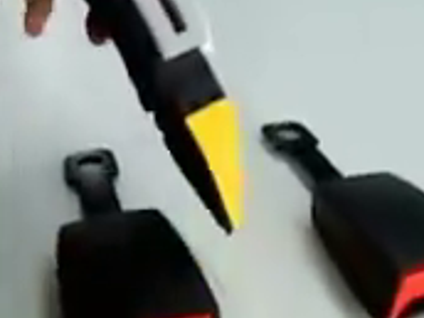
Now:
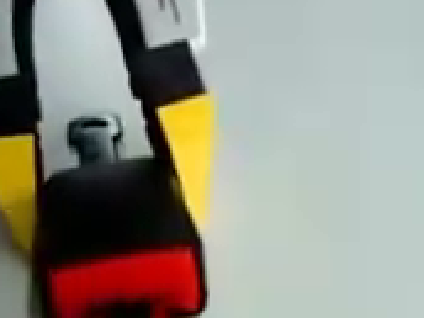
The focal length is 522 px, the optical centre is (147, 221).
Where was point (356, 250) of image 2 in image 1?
out of view
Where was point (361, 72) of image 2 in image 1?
out of view
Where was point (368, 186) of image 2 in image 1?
out of view
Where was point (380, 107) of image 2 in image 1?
out of view
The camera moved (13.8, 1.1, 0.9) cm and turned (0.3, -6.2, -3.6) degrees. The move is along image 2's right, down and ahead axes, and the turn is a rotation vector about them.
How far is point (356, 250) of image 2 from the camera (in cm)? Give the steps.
In image 1: out of view, so can't triangulate
Depth by eye ≈ 19.0 cm
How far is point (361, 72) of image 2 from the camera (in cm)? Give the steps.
In image 1: out of view, so can't triangulate
Depth by eye ≈ 33.1 cm
